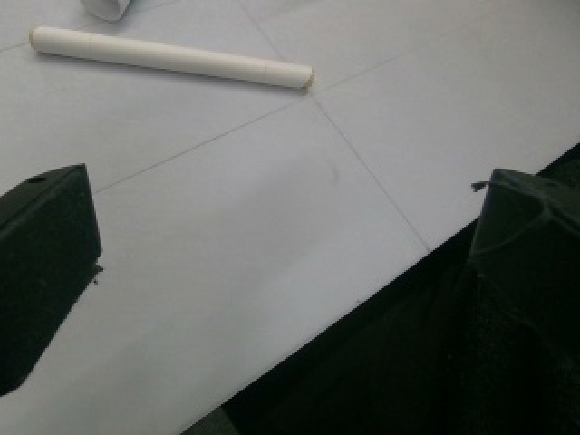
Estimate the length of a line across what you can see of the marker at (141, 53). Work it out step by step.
True span ≈ 14.6 cm
Opposite edges: (29, 37), (312, 79)
Apparent span = sqrt((312 - 29)^2 + (79 - 37)^2) = 286 px
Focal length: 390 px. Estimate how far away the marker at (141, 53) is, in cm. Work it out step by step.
Depth = focal length * true span / apparent span = 390 * 14.6 / 286 = 19.9 cm
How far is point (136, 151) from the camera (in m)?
0.190
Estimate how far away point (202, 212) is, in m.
0.185
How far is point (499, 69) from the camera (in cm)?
26.5
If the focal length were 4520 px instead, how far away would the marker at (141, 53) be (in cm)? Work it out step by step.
Depth = focal length * true span / apparent span = 4520 * 14.6 / 286 = 230.7 cm
